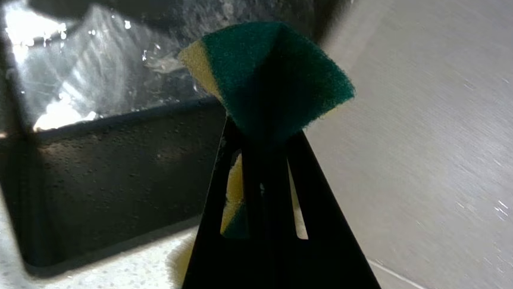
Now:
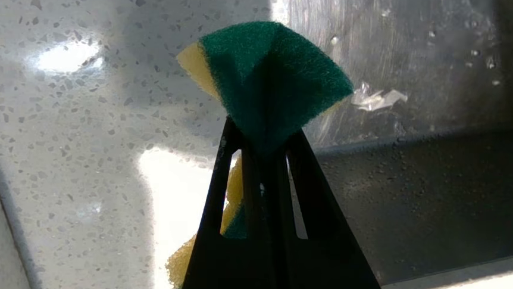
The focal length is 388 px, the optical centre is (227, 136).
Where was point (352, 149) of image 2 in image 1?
[153, 114]
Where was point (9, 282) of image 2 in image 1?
out of view
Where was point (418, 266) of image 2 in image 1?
[191, 208]
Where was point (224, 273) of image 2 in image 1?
on the gripper
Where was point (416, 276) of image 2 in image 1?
[187, 218]
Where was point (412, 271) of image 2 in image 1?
[184, 214]
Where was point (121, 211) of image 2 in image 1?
out of view
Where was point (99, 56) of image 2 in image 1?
out of view
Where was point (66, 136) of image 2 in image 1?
out of view
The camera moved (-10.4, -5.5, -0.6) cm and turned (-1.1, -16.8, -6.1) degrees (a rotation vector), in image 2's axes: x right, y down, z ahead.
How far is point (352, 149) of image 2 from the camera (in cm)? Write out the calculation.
In image 1: (153, 114)
Lens distortion: small
Corrected for the turn = (153, 114) rotated by (1.1, 16.8, 6.1) degrees = (271, 105)
Disparity in x = 271 - 352 = -81 px
Pixels from centre = 271 - 227 = 44 px
Depth = (focal length * move right - pixels from centre * move ahead) / disparity = (388 * (-10.4) - 44 * (-0.6)) / (-81) = (-4035.2 - (-26.4)) / (-81) = -4008.8 / (-81) = 49.5 cm
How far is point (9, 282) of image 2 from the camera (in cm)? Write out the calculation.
In image 1: out of view, so can't triangulate
Depth by eye: about 19.7 cm
